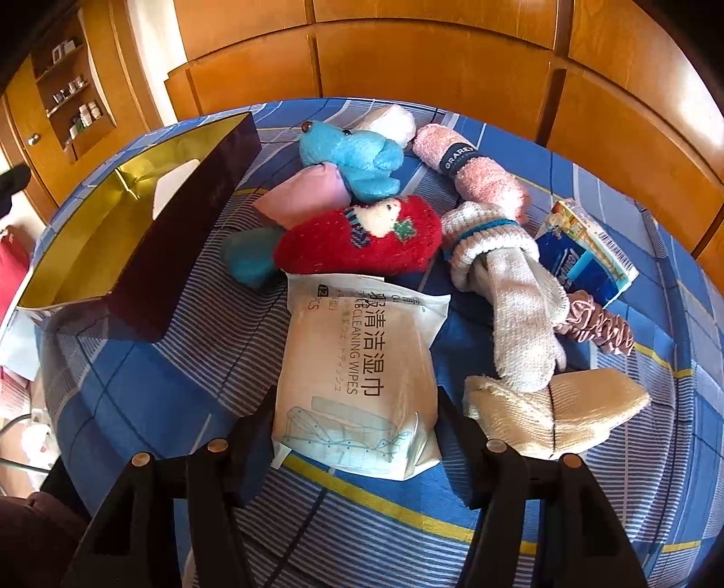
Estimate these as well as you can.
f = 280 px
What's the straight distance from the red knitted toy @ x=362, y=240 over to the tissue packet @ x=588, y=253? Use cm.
I'd say 14.6 centimetres.
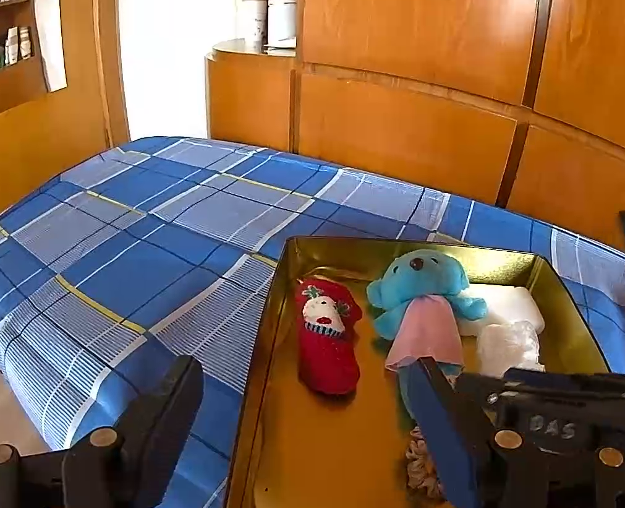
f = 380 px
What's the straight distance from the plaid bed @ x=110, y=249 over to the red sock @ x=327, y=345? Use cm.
I'd say 29.7 centimetres.
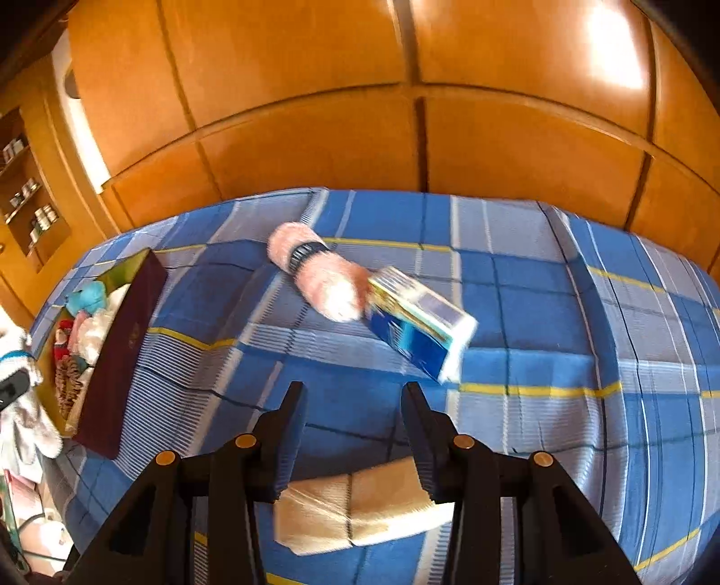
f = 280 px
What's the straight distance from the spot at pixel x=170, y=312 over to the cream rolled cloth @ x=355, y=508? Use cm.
I'd say 28.0 centimetres.
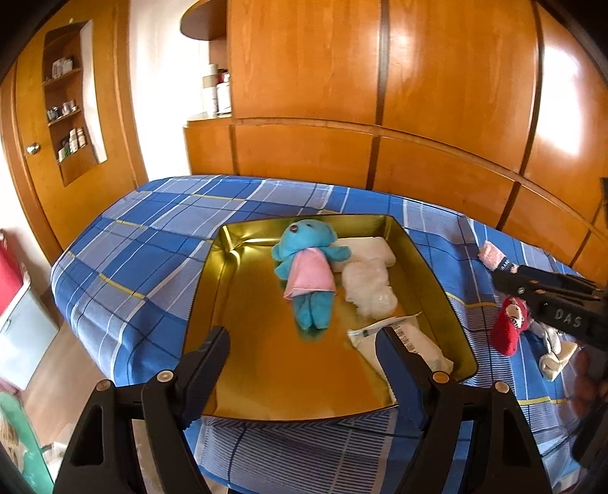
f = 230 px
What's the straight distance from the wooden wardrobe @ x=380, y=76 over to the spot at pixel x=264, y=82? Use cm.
I'd say 27.4 centimetres.
